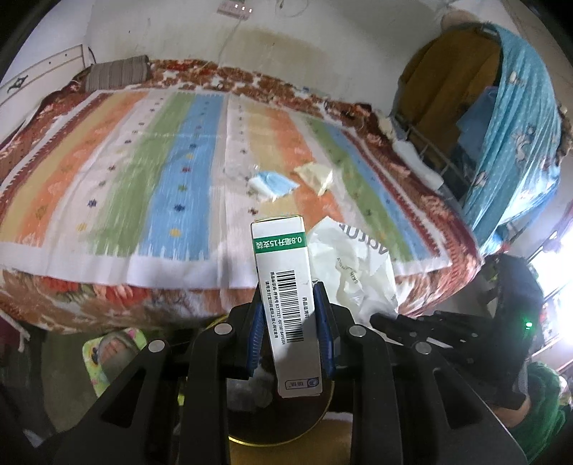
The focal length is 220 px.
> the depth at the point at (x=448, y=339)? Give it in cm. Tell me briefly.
Maybe 14.5 cm.
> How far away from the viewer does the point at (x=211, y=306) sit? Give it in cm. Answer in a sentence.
It's 32.0 cm away.
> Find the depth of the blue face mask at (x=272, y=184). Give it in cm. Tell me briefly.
Around 48.3 cm.
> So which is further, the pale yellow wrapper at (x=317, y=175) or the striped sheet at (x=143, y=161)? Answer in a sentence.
The pale yellow wrapper is more distant.
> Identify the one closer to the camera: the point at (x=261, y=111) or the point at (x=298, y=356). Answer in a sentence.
The point at (x=298, y=356) is in front.
